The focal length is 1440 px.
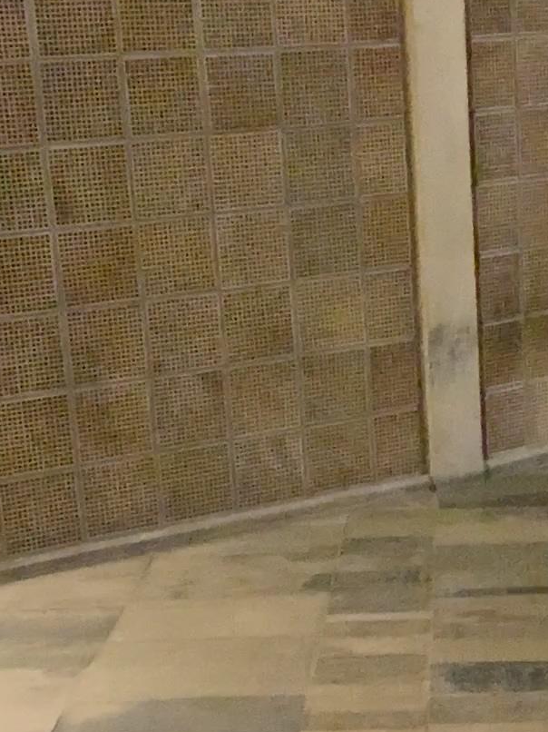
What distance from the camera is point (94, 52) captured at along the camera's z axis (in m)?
4.42

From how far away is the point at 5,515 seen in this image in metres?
4.61

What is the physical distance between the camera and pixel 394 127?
4839mm

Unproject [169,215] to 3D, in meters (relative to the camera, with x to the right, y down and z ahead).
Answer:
(-0.33, -0.48, 4.61)

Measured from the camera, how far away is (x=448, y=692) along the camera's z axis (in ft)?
11.8

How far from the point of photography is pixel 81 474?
4.68m

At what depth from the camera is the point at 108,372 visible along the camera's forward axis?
4644 millimetres

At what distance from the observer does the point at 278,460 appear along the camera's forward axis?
4938mm

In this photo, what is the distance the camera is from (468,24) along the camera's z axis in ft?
16.0

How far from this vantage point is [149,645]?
4.02 m
